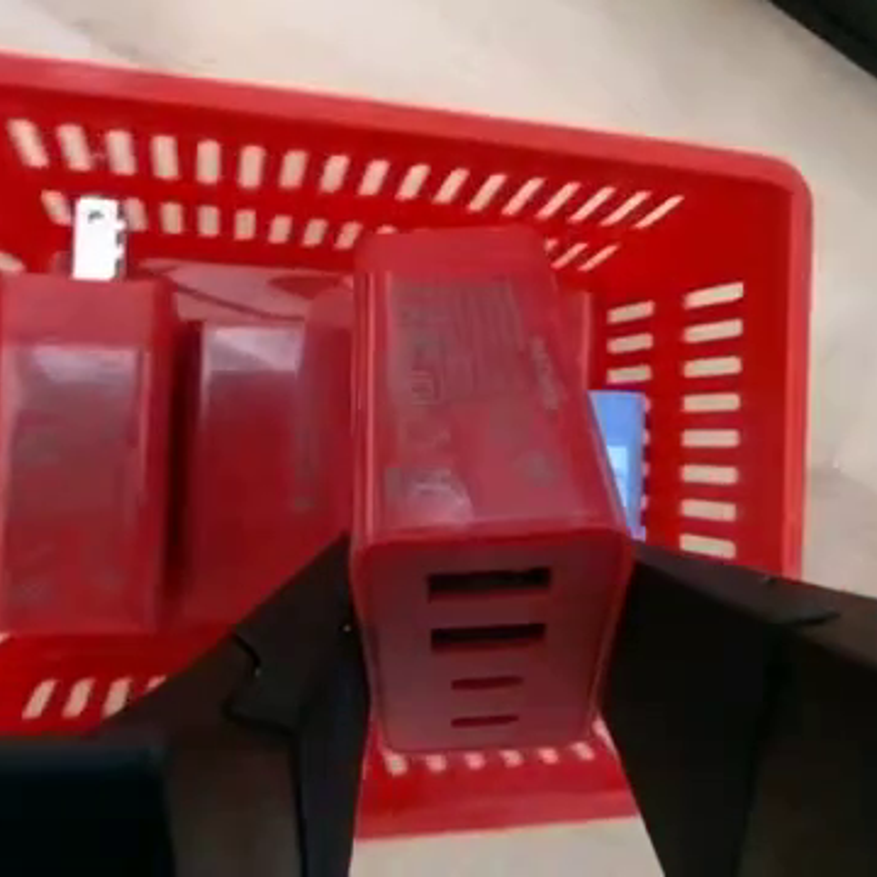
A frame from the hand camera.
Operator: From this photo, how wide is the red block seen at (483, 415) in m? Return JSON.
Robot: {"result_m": 0.025}
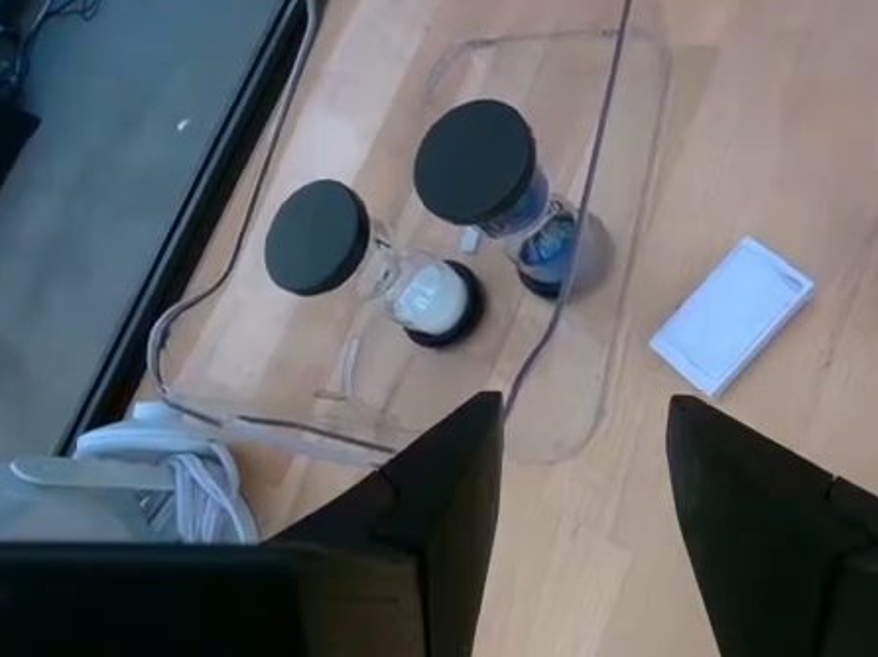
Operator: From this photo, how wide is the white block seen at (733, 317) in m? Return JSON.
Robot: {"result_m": 0.036}
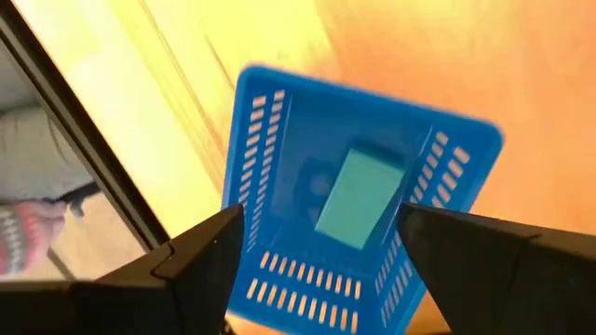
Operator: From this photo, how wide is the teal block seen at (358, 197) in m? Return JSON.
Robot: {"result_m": 0.033}
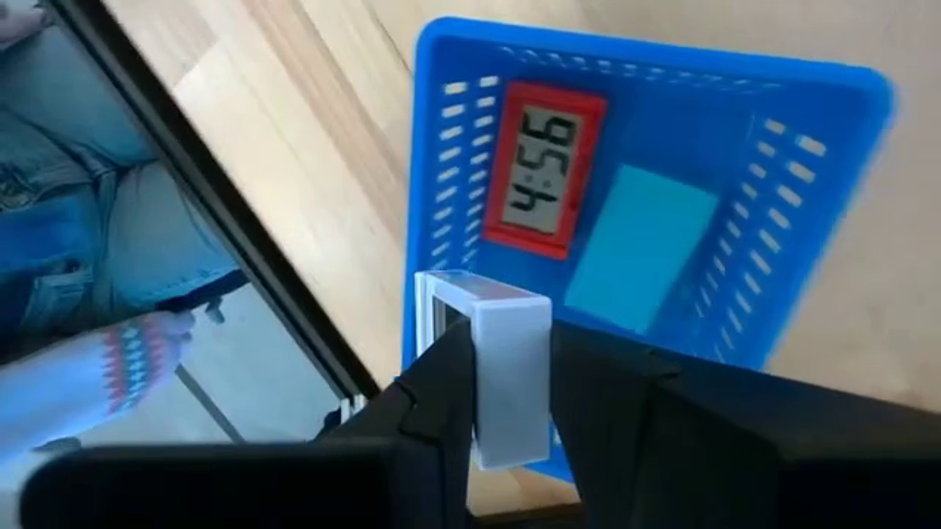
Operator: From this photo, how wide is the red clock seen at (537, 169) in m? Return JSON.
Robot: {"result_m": 0.035}
